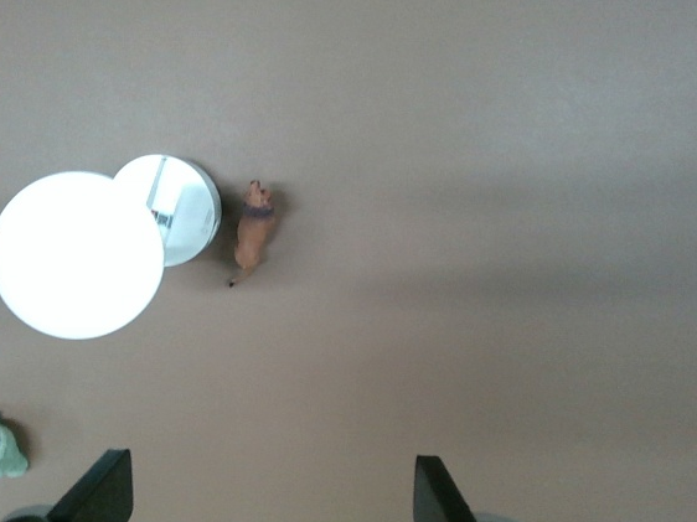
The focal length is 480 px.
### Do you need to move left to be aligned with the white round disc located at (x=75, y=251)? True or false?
True

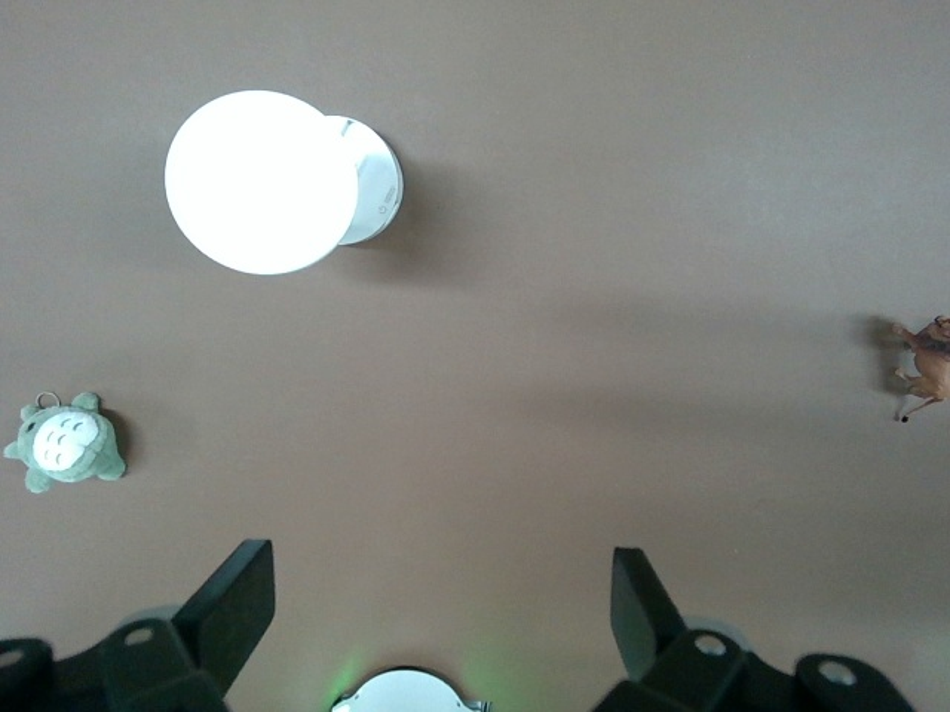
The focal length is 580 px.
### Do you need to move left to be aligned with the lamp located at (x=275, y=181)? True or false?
True

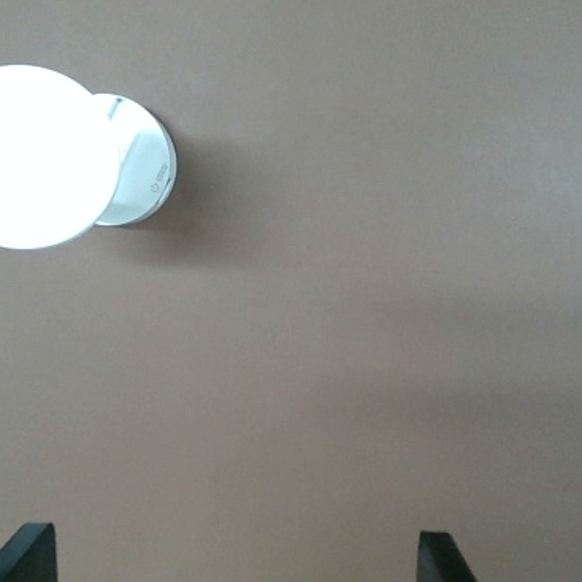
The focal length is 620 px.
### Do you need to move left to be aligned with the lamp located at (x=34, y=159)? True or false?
True

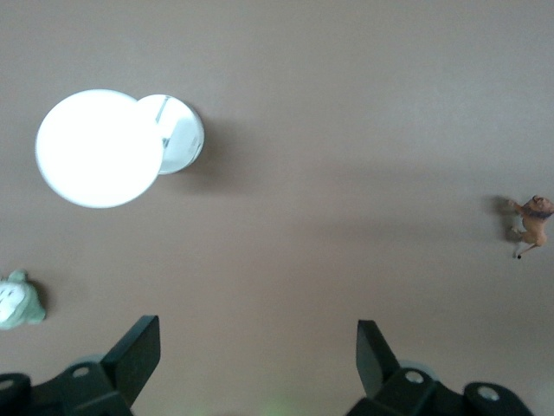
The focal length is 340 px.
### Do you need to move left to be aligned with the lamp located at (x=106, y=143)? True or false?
True

